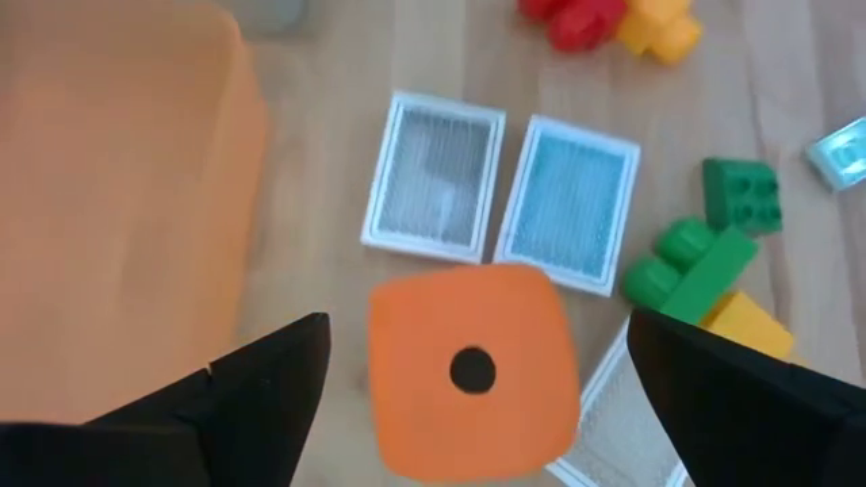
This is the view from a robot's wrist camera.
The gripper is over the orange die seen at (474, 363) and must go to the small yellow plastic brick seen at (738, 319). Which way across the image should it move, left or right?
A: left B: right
B
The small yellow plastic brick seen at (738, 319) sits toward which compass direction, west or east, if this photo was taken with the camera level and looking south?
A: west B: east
A
